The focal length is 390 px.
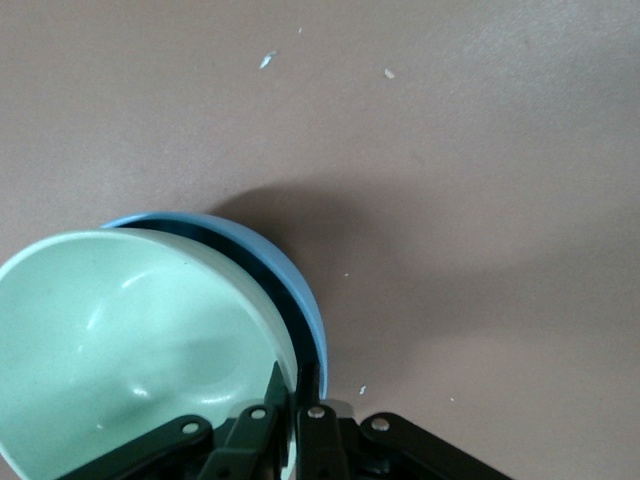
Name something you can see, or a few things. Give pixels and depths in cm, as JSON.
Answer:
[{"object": "blue bowl", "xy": [290, 290], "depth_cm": 16.3}]

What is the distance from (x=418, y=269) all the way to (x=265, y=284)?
0.08 metres

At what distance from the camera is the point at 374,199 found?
0.625 feet

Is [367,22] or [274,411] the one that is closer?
[274,411]

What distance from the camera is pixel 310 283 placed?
208mm

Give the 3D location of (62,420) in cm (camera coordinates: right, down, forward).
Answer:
(-11.5, 7.9, 17.0)

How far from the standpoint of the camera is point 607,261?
0.18 m

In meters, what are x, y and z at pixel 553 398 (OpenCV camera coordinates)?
(0.119, 0.081, 0.198)

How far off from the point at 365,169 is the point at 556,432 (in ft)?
0.56

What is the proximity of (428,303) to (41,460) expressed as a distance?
0.609 feet

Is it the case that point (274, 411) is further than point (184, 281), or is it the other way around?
point (184, 281)

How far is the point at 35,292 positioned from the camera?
15.2 cm

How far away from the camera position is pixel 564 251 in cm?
17.9

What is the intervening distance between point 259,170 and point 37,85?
0.13 m

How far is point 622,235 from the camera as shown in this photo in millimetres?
172

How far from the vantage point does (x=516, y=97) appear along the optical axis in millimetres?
167

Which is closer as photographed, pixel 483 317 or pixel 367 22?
pixel 367 22

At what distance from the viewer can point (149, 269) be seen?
6.90 inches
